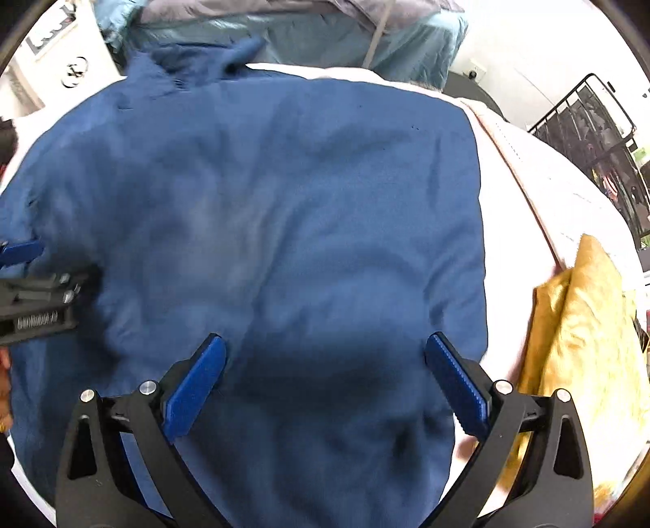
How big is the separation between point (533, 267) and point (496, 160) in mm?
128

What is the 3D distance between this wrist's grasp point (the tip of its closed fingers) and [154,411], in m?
0.09

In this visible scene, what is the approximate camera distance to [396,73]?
0.45 meters

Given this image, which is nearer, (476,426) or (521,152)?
(476,426)

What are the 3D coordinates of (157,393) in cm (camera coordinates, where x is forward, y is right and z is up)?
(6.0, -5.4, -4.2)

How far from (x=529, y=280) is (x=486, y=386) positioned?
18.7 cm

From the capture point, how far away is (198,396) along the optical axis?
0.08 meters

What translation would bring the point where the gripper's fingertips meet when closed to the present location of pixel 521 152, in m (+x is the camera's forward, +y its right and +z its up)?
(0.082, 0.243, 0.174)

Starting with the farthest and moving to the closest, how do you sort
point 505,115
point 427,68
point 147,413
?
point 505,115 → point 427,68 → point 147,413

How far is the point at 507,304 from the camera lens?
17.6cm

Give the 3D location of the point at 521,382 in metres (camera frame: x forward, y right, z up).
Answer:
(0.155, 0.181, -0.108)

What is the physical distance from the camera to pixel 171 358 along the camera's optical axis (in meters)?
0.10

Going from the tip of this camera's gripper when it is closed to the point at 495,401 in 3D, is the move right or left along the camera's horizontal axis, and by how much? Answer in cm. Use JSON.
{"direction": "right", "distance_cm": 5.6}

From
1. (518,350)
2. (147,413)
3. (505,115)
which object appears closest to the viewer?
(147,413)

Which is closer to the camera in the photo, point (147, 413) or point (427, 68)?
point (147, 413)

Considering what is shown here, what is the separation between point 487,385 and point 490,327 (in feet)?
0.43

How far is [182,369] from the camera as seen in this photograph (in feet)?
0.25

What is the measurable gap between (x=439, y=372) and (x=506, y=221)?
19.0 cm

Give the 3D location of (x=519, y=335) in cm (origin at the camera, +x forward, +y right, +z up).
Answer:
(17.0, 18.0, -6.5)

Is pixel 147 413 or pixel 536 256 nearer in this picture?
pixel 147 413

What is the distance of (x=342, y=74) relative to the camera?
0.22 m

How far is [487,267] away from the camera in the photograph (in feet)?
0.60

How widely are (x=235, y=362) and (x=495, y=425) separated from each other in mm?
109

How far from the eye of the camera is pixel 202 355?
0.09 metres

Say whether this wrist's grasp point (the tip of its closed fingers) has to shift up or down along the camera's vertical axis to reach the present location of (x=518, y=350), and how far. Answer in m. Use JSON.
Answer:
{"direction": "down", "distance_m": 0.042}

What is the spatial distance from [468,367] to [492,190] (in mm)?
209

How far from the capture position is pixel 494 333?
0.17 m
